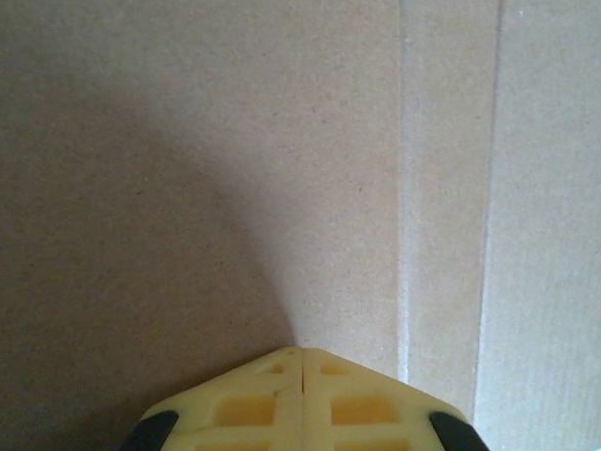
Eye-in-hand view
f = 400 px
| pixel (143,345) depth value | 7 cm |
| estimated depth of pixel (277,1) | 8 cm |
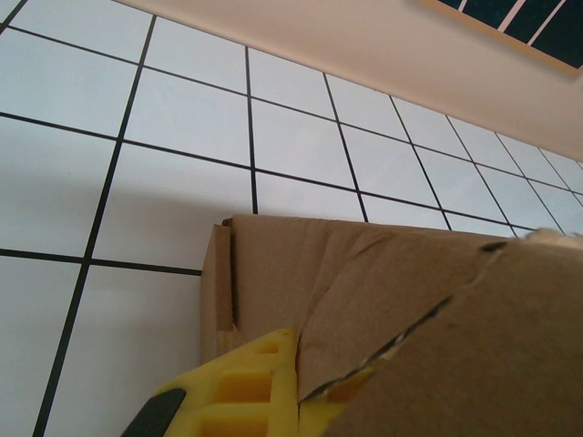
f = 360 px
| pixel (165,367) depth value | 18 cm |
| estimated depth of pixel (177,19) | 39 cm |
